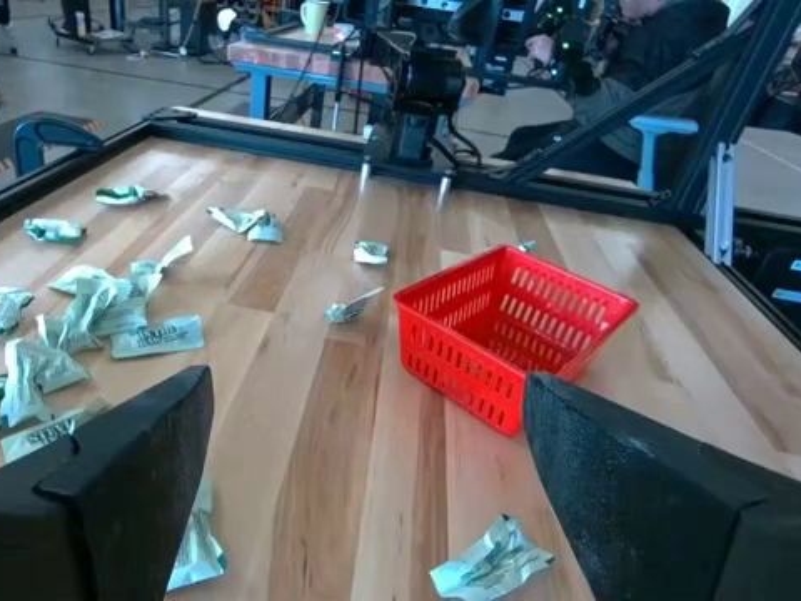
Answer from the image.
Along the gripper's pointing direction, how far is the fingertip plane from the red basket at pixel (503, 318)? That'd be 12.8 inches.
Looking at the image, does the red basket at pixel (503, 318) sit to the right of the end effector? yes
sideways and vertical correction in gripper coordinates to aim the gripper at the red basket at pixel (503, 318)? You'd move 5.3 inches right and 4.3 inches down.
